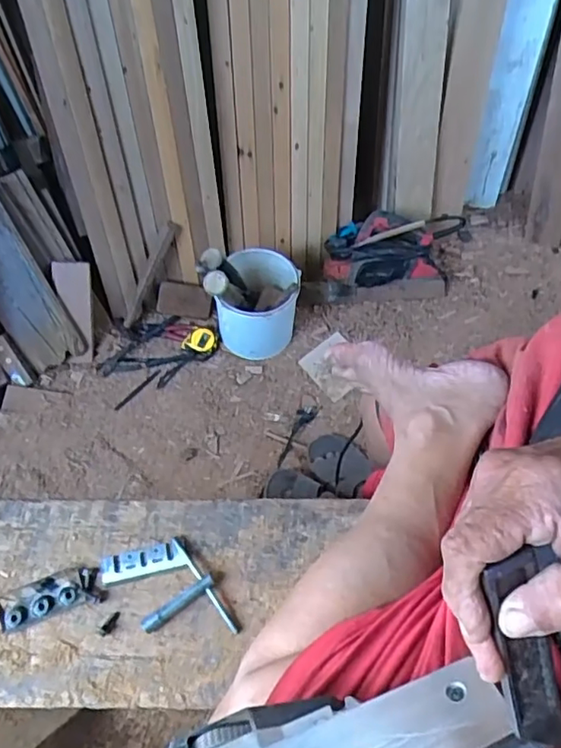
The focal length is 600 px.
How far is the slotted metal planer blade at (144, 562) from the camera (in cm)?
58.2
